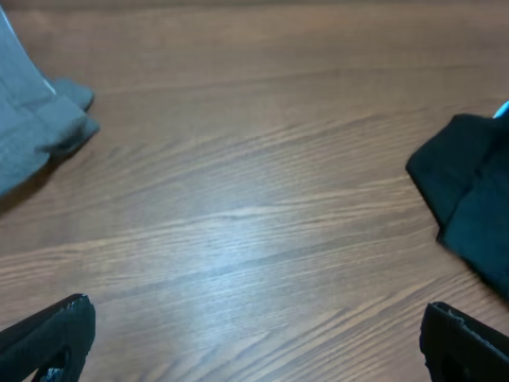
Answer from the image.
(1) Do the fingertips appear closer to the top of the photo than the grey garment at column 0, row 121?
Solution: No
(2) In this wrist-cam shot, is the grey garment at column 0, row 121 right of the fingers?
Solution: No
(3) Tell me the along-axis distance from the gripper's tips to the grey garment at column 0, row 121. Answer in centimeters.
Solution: 28.8
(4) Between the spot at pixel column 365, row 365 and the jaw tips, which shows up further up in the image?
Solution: The jaw tips
